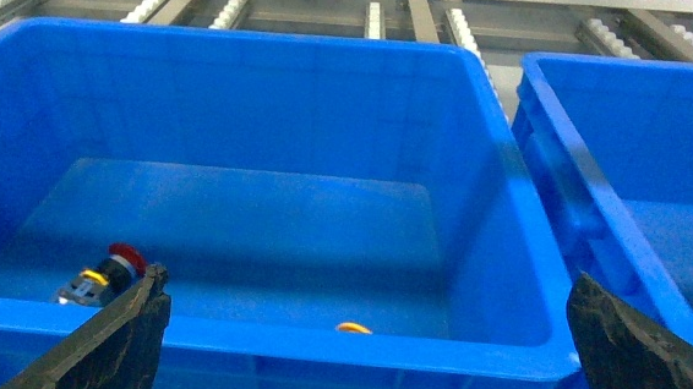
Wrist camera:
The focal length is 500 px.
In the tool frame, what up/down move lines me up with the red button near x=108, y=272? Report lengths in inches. Go 7.4 in down.
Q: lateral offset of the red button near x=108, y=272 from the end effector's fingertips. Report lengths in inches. Maybe 7.3 in left.
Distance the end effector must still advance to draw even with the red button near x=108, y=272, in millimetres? Still 228 mm.
